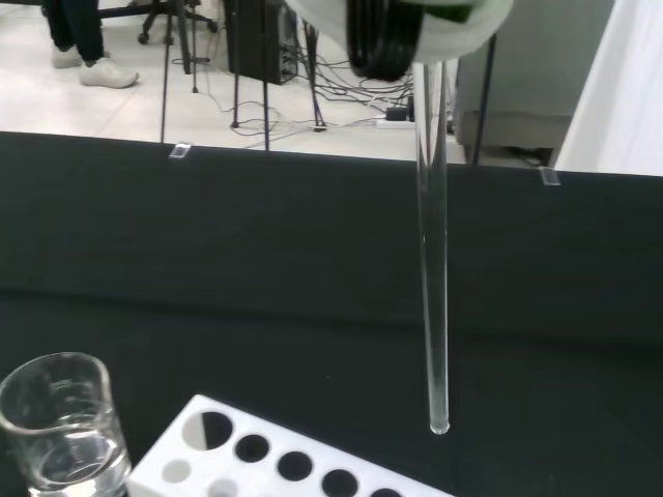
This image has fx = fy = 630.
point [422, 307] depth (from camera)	62.2 centimetres
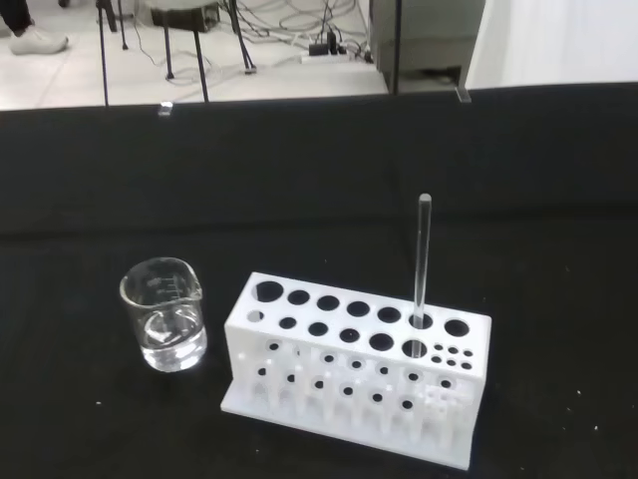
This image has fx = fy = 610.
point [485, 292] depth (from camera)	68.5 centimetres
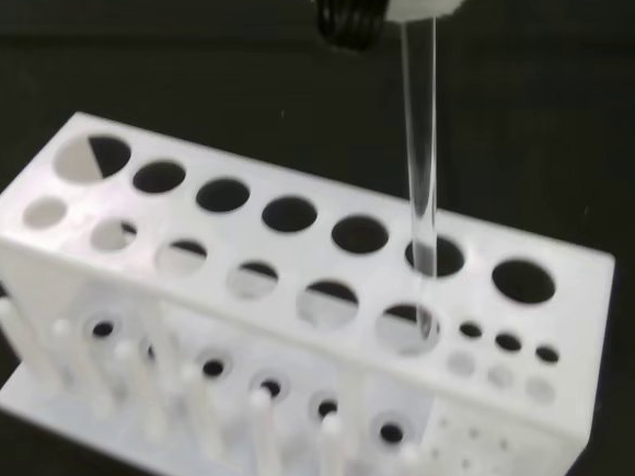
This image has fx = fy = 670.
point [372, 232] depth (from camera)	36.0 centimetres
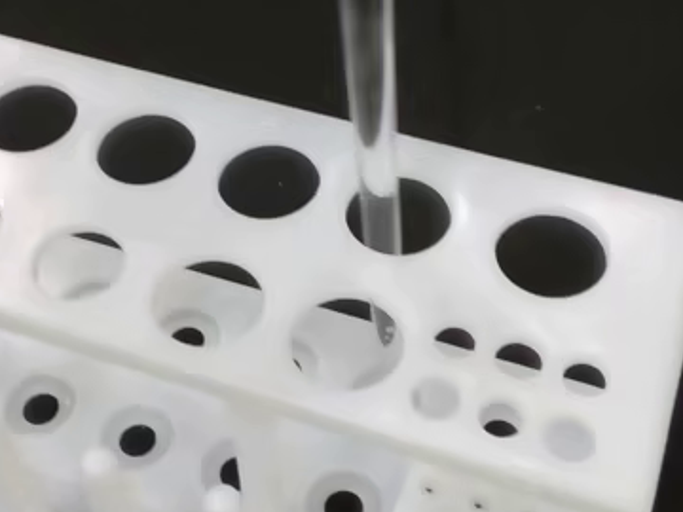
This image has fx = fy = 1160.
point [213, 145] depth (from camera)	24.8 centimetres
